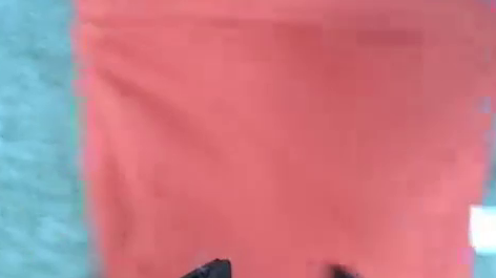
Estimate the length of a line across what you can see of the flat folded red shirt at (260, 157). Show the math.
Physical size ≈ 17.0 cm
Edges: (82, 157), (491, 157)
Size in the image = 491 - 82 = 409 px
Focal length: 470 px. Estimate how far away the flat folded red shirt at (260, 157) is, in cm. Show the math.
Depth = focal length · physical size / size in the image = 470 · 17.0 / 409 = 19.5 cm
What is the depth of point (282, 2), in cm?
17.6
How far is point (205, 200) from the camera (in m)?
0.194
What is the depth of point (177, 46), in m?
0.179
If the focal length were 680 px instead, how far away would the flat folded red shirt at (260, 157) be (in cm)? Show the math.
Depth = focal length · physical size / size in the image = 680 · 17.0 / 409 = 28.3 cm
